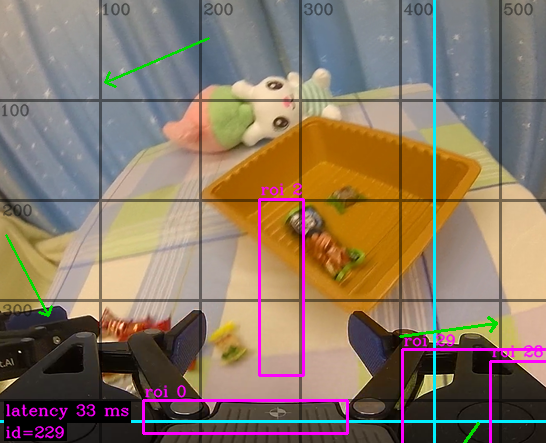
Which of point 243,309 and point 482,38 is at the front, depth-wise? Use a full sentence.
Between point 482,38 and point 243,309, the nearer to the camera turns out to be point 243,309.
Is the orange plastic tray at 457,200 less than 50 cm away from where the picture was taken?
yes
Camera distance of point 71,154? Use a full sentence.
Point 71,154 is at a depth of 90.1 cm.
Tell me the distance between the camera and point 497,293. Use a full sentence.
From the viewpoint of this photo, point 497,293 is 23.2 cm away.
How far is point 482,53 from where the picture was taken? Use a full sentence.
The image puts point 482,53 at a depth of 60.3 cm.
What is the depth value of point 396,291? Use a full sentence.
The scene depth at point 396,291 is 27.9 cm.
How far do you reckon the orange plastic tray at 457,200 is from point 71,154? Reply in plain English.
Straight-line distance, the orange plastic tray at 457,200 to point 71,154: 110.3 cm.
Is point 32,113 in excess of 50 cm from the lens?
yes
